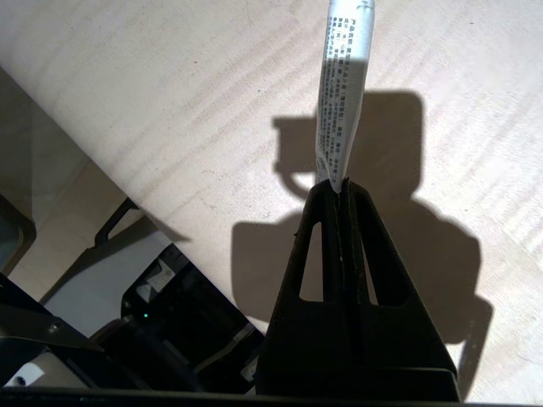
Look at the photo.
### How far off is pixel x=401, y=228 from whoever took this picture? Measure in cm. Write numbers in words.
sixteen centimetres

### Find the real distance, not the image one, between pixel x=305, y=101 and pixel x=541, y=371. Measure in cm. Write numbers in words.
seventeen centimetres

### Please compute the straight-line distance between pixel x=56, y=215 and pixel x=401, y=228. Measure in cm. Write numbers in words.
one hundred nineteen centimetres

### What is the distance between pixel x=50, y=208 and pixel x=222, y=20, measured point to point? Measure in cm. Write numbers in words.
one hundred fifteen centimetres

